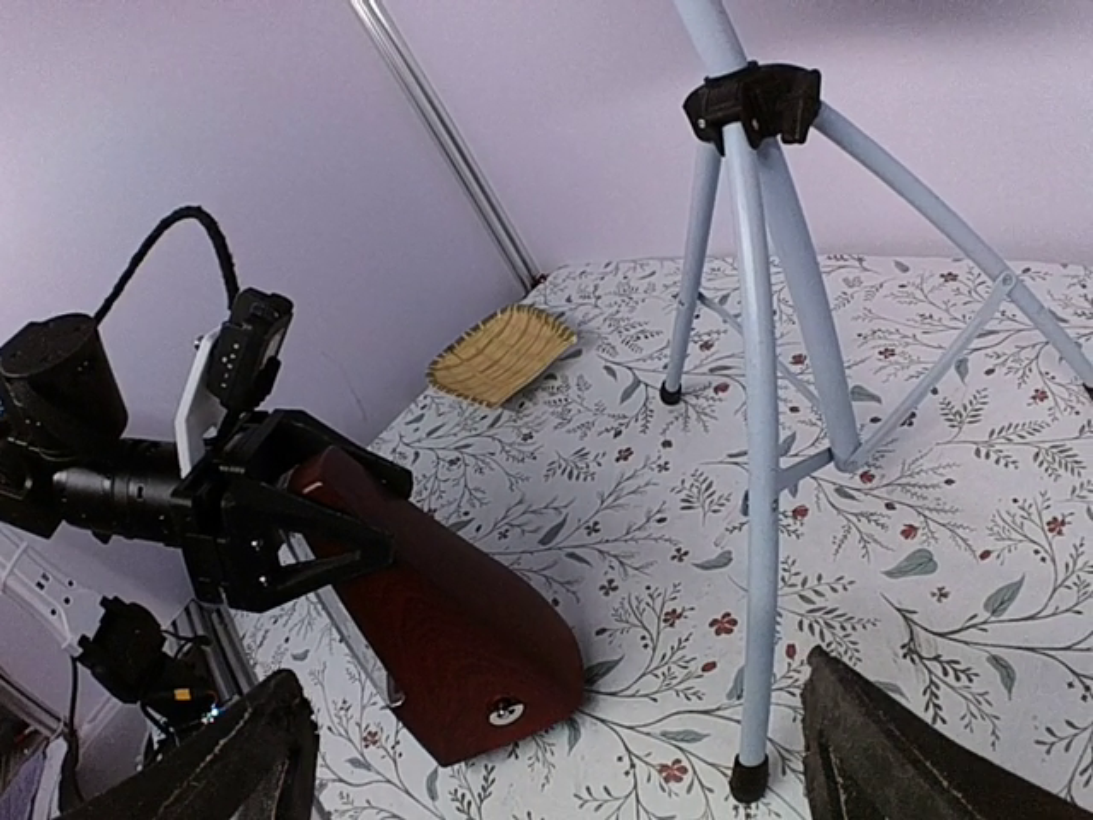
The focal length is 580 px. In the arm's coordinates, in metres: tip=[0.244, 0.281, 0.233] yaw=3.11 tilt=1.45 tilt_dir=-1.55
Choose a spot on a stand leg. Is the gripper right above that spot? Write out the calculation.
Stand leg: pixel (788, 222)
Where the gripper would land: below the image
Gap right in the image ≈ 0.113 m
Gap up in the image ≈ 0.200 m
Image right, in the arm's axes = (cos(yaw), sin(yaw)) = (cos(3.11), sin(3.11)) = (-1.000, 0.032)
Image up, in the arm's axes = (-sin(yaw), cos(yaw)) = (-0.032, -1.000)
Move = gap right · image right + gap up · image up = 0.113 · (-1.000, 0.032) + 0.200 · (-0.032, -1.000) = (-0.119, -0.196) m
Target = tip + move = (0.244, 0.281) + (-0.119, -0.196) = (0.125, 0.085) m
Length of the move = √((-0.119)² + (-0.196)²) = 0.229 m
Lined up (within 0.02 m)? 0.229 ≥ 0.02, so no
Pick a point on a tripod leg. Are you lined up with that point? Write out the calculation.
Tripod leg: pixel (701, 222)
Where the gripper would land: below the image
Gap right in the image ≈ 0.083 m
Gap up in the image ≈ 0.265 m
Image right, in the arm's axes = (cos(yaw), sin(yaw)) = (cos(3.11), sin(3.11)) = (-1.000, 0.032)
Image up, in the arm's axes = (-sin(yaw), cos(yaw)) = (-0.032, -1.000)
Move = gap right · image right + gap up · image up = 0.083 · (-1.000, 0.032) + 0.265 · (-0.032, -1.000) = (-0.091, -0.262) m
Target = tip + move = (0.244, 0.281) + (-0.091, -0.262) = (0.153, 0.019) m
Length of the move = √((-0.091)² + (-0.262)²) = 0.277 m
Lined up (within 0.02 m)? 0.277 ≥ 0.02, so no
